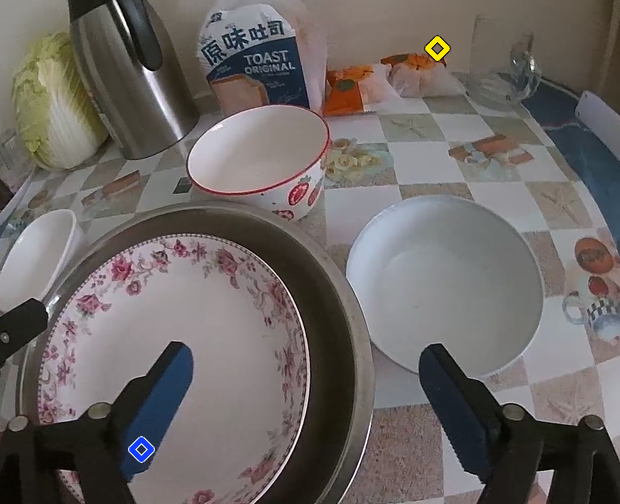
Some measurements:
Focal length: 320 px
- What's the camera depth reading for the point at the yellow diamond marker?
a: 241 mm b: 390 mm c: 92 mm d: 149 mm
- b
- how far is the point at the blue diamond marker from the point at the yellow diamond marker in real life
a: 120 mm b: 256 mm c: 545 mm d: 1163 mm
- c
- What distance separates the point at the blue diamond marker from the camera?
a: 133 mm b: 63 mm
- b
